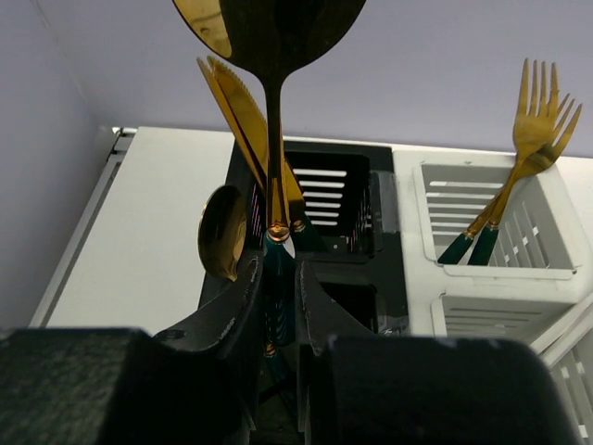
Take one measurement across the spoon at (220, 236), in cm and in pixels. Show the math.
True size ~ 4.2 cm
Opposite edges: (212, 274), (232, 186)
Size in pixels = sqrt((232 - 212)**2 + (274 - 186)**2) = 90 px
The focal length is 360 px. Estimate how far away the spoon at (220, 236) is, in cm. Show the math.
Depth = focal length * true size / size in pixels = 360 * 4.2 / 90 = 16.8 cm
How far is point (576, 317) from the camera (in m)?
0.18
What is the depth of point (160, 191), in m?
0.39
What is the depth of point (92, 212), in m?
0.39
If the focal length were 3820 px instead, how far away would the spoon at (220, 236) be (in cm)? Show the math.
Depth = focal length * true size / size in pixels = 3820 * 4.2 / 90 = 178.3 cm
